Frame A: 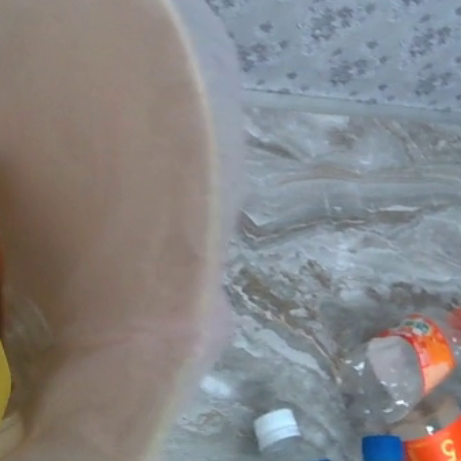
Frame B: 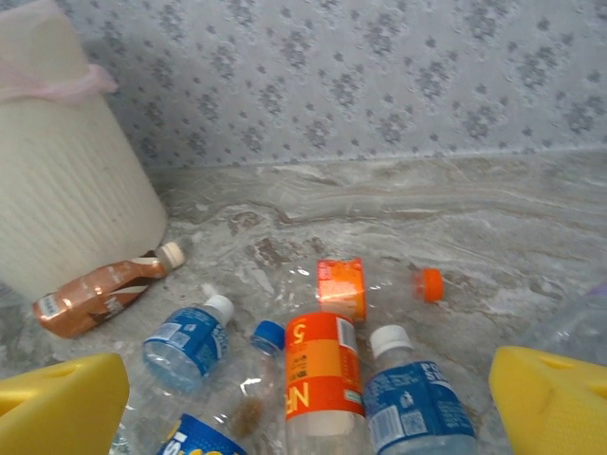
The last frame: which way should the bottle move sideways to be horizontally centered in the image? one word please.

Right.

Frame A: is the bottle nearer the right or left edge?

Right.

